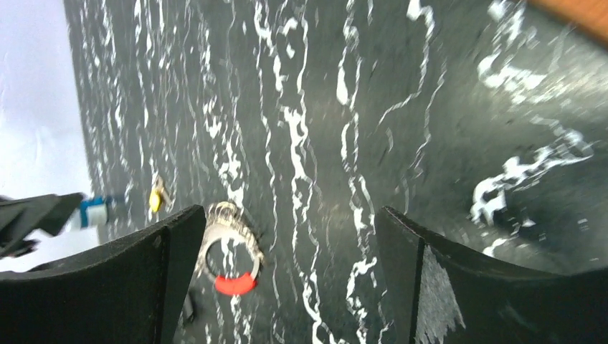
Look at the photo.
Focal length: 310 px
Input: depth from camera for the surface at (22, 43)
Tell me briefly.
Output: Relative to the camera, the surface at (22, 43) sits at a depth of 67.0 cm.
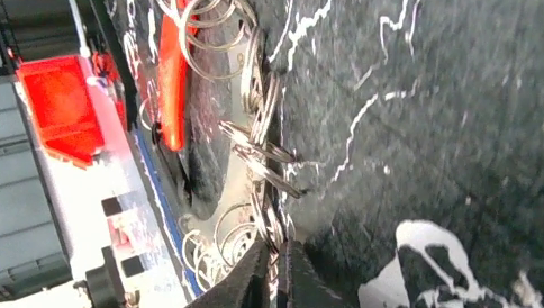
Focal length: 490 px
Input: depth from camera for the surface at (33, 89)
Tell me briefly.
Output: Relative to the camera, the surface at (33, 89) sits at a depth of 67.4 cm.
